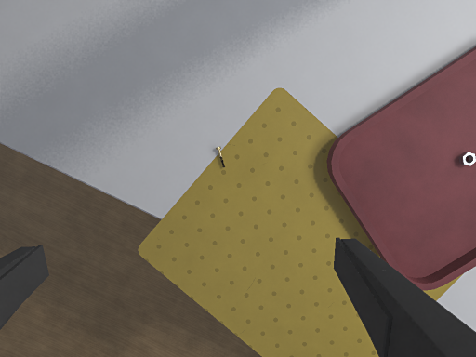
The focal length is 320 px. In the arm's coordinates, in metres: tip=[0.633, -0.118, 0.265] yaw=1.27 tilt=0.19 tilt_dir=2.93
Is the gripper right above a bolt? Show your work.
Bolt: pixel (220, 155)
Where the gripper would land: (225, 181)
Offset right in the image ≈ -0.004 m
Offset up in the image ≈ 0.029 m
Image right, in the arm's axes = (cos(yaw), sin(yaw)) = (cos(1.27), sin(1.27)) = (0.296, 0.955)
Image up, in the arm's axes = (-sin(yaw), cos(yaw)) = (-0.955, 0.296)
Move = offset right × image right + offset up × image up = -0.004 × (0.296, 0.955) + 0.029 × (-0.955, 0.296) = (-0.029, 0.005) m
Target = tip + move = (0.633, -0.118) + (-0.029, 0.005) = (0.604, -0.113) m
Distance to move = √((-0.029)² + 0.005²) = 0.029 m
Lined up (within 0.02 m)? 0.029 ≥ 0.02, so no
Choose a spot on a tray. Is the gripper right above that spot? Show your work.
Tray: pixel (416, 177)
Where the gripper would land: (225, 181)
Offset right in the image ≈ 0.209 m
Offset up in the image ≈ 0.001 m
Image right, in the arm's axes = (cos(yaw), sin(yaw)) = (cos(1.27), sin(1.27)) = (0.296, 0.955)
Image up, in the arm's axes = (-sin(yaw), cos(yaw)) = (-0.955, 0.296)
Move = offset right × image right + offset up × image up = 0.209 × (0.296, 0.955) + 0.001 × (-0.955, 0.296) = (0.061, 0.200) m
Target = tip + move = (0.633, -0.118) + (0.061, 0.200) = (0.694, 0.082) m
Distance to move = √(0.061² + 0.200²) = 0.209 m
Lined up (within 0.02 m)? 0.209 ≥ 0.02, so no
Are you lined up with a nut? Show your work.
Nut: pixel (469, 161)
Where the gripper would land: (225, 181)
Offset right in the image ≈ 0.263 m
Offset up in the image ≈ 0.018 m
Image right, in the arm's axes = (cos(yaw), sin(yaw)) = (cos(1.27), sin(1.27)) = (0.296, 0.955)
Image up, in the arm's axes = (-sin(yaw), cos(yaw)) = (-0.955, 0.296)
Move = offset right × image right + offset up × image up = 0.263 × (0.296, 0.955) + 0.018 × (-0.955, 0.296) = (0.061, 0.256) m
Target = tip + move = (0.633, -0.118) + (0.061, 0.256) = (0.694, 0.138) m
Distance to move = √(0.061² + 0.256²) = 0.263 m
Lined up (within 0.02 m)? 0.263 ≥ 0.02, so no
